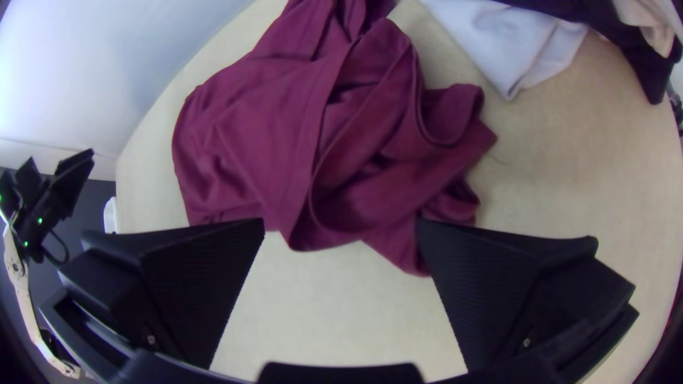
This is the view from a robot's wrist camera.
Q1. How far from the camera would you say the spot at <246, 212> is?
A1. 209 mm.

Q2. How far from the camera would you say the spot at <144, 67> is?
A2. 428 mm.

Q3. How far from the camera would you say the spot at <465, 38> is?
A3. 136 mm.

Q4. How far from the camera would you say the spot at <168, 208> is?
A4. 324 mm.

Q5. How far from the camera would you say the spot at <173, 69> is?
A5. 485 mm.

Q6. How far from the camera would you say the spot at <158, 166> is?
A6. 358 mm.

